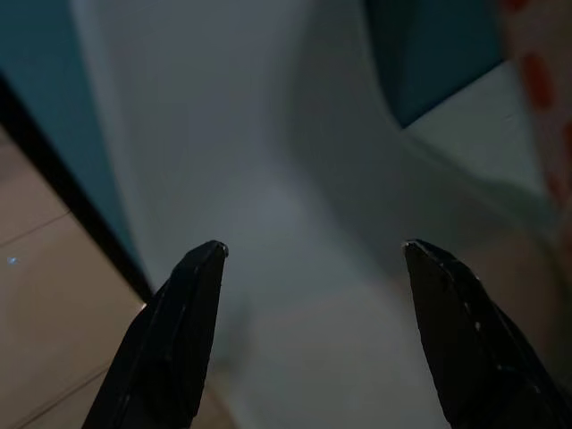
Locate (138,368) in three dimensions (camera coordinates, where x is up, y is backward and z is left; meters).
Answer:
(-0.029, -0.066, 0.028)

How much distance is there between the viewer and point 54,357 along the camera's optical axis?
2.590ft

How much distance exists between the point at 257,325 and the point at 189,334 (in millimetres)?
298

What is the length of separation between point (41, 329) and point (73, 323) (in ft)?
0.24

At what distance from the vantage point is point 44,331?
0.81 m

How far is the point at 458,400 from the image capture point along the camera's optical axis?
0.08 metres

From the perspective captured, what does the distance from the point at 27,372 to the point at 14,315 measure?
0.14 meters

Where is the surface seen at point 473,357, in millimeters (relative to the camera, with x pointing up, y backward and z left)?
(-30, -74, -38)

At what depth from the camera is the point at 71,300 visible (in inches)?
32.79

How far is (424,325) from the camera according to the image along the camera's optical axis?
0.328 ft

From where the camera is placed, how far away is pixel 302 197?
1.495 ft

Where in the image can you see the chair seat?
[304, 296]

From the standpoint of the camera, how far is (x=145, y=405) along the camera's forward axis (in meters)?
0.07

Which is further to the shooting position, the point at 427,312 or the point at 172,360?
the point at 427,312

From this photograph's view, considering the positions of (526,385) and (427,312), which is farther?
(427,312)

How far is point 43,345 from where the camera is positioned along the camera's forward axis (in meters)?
0.80

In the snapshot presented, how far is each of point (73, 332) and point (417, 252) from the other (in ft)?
2.98
